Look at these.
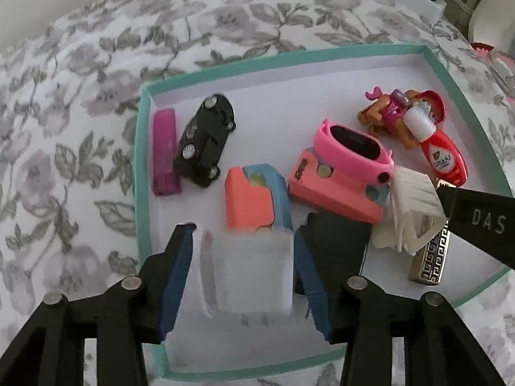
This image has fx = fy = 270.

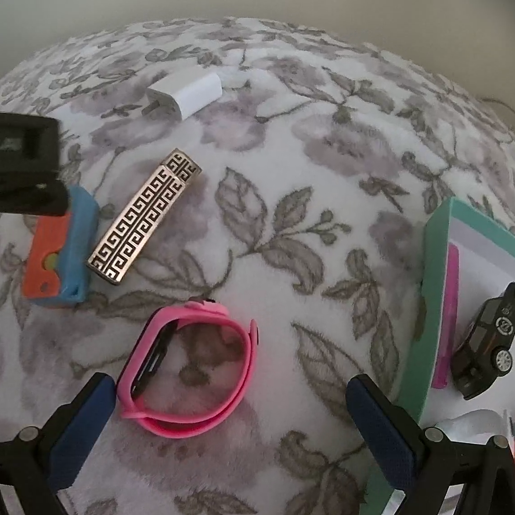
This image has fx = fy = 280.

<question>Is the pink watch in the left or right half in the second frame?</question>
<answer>left</answer>
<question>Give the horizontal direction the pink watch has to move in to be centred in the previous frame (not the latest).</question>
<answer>left</answer>
